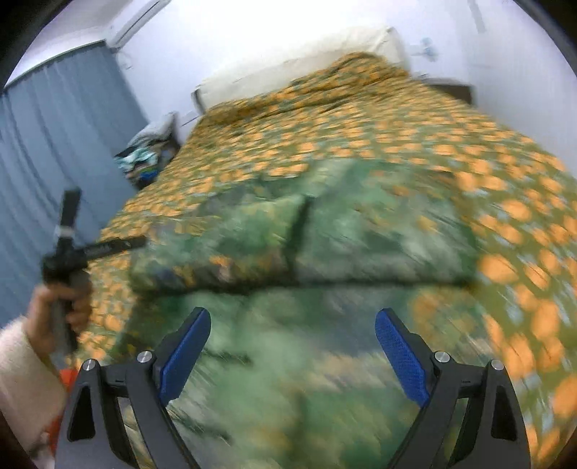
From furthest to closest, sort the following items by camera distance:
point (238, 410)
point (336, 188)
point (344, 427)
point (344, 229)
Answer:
point (336, 188), point (344, 229), point (238, 410), point (344, 427)

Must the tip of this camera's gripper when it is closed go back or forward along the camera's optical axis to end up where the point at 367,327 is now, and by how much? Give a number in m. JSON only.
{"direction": "forward", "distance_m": 0.064}

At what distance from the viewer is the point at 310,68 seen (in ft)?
4.063

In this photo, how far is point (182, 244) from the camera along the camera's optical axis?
350mm

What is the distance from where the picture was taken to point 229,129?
4.442 ft

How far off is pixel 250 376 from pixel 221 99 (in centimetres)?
204.1

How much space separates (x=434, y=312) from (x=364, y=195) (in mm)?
184

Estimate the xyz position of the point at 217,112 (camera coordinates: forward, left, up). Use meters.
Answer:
(1.375, 0.545, 1.005)

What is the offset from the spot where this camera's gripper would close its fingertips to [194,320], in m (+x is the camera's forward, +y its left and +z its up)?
(-0.035, 0.047, 0.002)

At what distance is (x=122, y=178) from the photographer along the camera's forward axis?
1.605m

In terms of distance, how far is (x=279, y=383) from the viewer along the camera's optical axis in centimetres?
18.7

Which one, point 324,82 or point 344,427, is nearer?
point 344,427

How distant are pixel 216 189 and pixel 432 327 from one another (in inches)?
24.61

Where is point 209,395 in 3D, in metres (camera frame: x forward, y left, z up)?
(0.196, 0.091, -0.167)

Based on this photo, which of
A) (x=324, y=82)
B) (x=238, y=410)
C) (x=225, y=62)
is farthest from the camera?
(x=225, y=62)

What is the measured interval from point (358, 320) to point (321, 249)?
98mm

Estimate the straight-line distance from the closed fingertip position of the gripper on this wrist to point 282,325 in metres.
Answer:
0.114

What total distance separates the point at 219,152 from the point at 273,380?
108.4cm

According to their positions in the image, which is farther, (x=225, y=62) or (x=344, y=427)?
(x=225, y=62)

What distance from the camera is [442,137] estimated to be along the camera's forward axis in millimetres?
406

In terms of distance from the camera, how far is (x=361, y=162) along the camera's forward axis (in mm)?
376

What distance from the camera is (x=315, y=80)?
3.730ft

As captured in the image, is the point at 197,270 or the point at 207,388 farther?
the point at 197,270

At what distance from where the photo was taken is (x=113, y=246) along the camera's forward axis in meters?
0.227

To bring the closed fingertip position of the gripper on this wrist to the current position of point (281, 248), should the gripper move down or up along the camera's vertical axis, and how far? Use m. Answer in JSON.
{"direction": "up", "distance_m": 0.035}

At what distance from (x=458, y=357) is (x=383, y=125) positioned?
0.661m

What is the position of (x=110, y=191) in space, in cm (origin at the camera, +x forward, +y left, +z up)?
(150.7, 166.7, 51.6)
